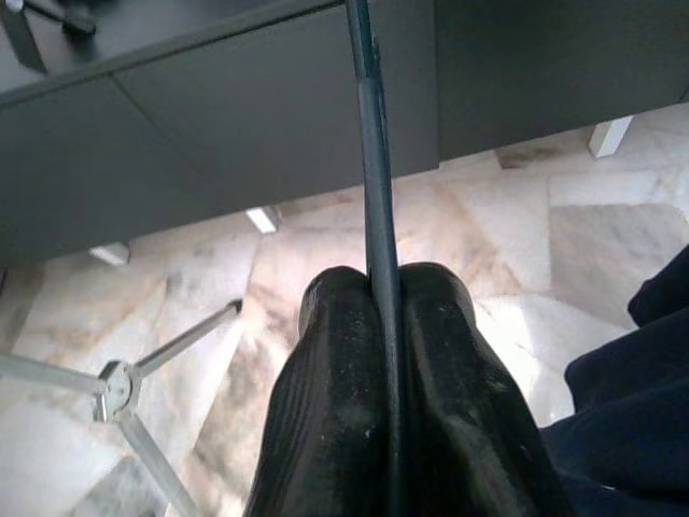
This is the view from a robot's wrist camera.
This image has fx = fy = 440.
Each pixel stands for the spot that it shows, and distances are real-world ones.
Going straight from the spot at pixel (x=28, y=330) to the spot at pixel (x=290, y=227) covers 69.2 centimetres.
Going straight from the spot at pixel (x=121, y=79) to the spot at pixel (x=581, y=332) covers 80.7 centimetres.
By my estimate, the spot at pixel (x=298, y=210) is 101.3 centimetres from the camera.
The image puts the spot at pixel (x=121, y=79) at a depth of 49.5 centimetres.
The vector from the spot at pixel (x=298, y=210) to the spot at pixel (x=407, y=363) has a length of 96.2 centimetres.
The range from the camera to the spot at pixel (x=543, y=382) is 76.1 centimetres.
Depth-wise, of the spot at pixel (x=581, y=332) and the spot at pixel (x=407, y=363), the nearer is the spot at pixel (x=407, y=363).
